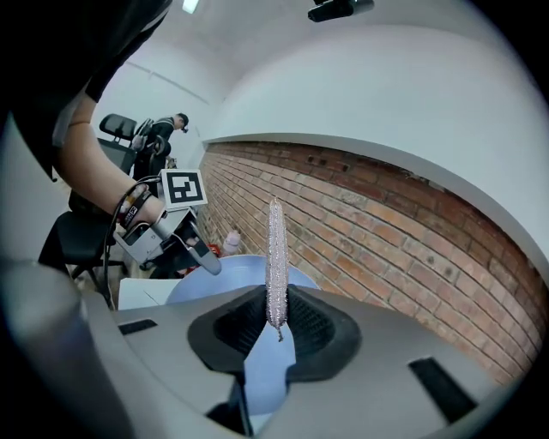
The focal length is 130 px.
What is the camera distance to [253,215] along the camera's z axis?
0.819 meters

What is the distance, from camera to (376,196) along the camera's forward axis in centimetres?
41.1

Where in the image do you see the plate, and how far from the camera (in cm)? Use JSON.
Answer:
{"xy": [232, 279], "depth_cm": 23.4}

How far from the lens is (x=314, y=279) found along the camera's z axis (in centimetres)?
49.7

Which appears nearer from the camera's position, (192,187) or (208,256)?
(192,187)

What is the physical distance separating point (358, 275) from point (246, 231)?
2.168 feet

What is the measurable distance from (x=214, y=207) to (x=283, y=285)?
131.0cm

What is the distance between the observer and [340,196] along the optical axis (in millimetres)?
501

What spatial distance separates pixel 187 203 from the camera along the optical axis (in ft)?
0.540

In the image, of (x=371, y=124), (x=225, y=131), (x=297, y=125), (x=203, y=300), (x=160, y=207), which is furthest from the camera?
(x=225, y=131)

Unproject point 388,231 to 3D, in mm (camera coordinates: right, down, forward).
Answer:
(386, 37, 368)

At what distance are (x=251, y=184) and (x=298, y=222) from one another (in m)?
0.492

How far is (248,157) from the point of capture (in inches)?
40.42

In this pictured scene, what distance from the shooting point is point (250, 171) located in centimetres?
95.0

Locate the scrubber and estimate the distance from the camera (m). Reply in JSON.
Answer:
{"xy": [275, 254], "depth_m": 0.114}

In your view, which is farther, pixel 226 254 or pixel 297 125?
pixel 226 254

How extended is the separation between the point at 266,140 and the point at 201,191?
793 millimetres

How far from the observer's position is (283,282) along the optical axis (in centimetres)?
10.3

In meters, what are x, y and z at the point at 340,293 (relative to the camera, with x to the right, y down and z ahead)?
(0.240, 0.272, 0.423)
